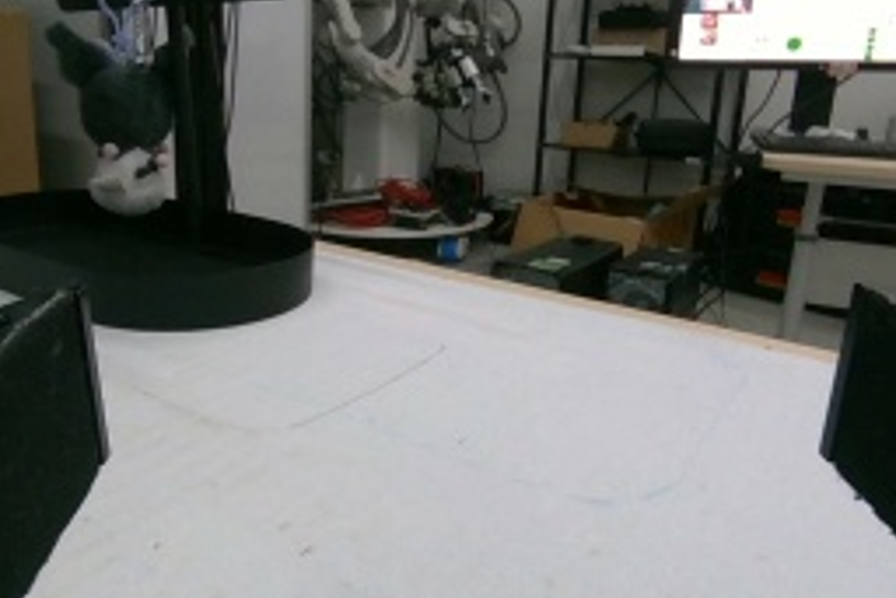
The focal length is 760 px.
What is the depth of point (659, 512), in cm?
25.0
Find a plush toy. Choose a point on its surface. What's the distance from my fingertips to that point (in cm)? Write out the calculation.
Where the fingertips would meet: at (442, 329), depth: about 11.2 cm
Plush toy: at (127, 113), depth: about 50.5 cm
Ahead = object depth - fingertip depth = 50.5 - 11.2 = 39.3 cm
Right of the fingertips: about -17.8 cm
Down from the fingertips: about -12.1 cm
Total distance = sqrt(ahead^2 + right^2 + down^2) = sqrt(39.3^2 + (-17.8)^2 + (-12.1)^2) = 44.8 cm
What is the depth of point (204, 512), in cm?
24.3
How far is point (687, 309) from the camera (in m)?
1.837
